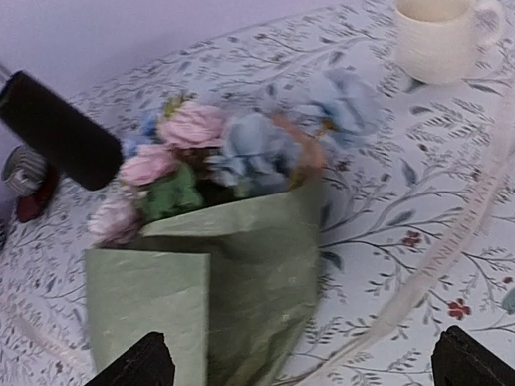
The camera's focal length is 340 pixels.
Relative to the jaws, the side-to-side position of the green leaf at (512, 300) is 18cm to the right.
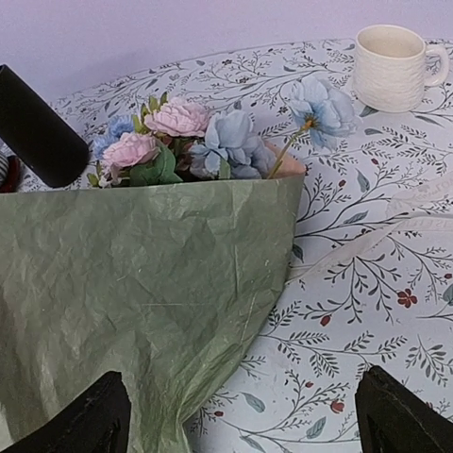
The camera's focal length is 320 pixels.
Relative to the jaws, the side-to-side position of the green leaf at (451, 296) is 20cm to the right.
